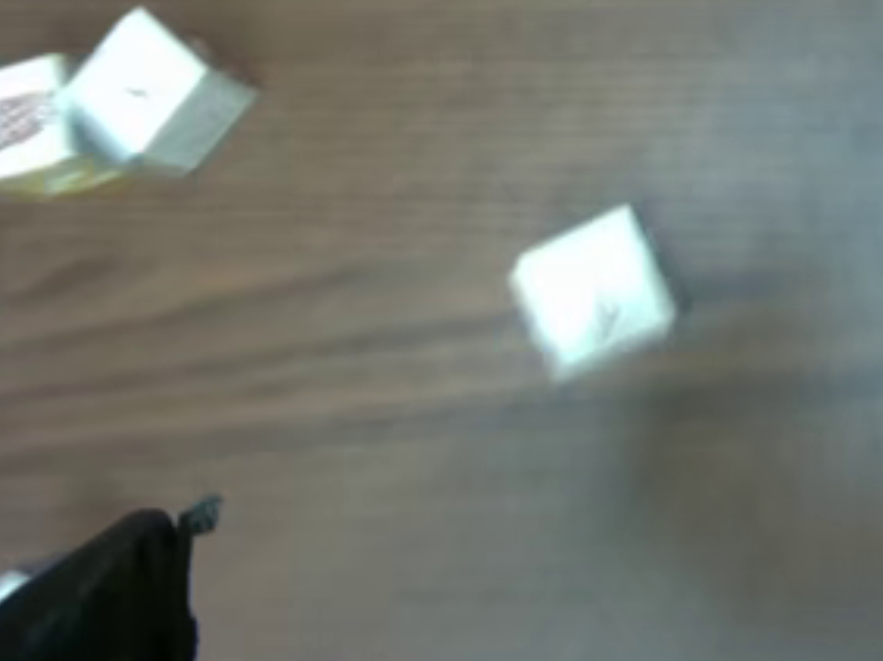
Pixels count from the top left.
- the lone cube located at column 594, row 291 width across: 3.4 cm
- the lone cube located at column 594, row 291 camera range: 23.6 cm
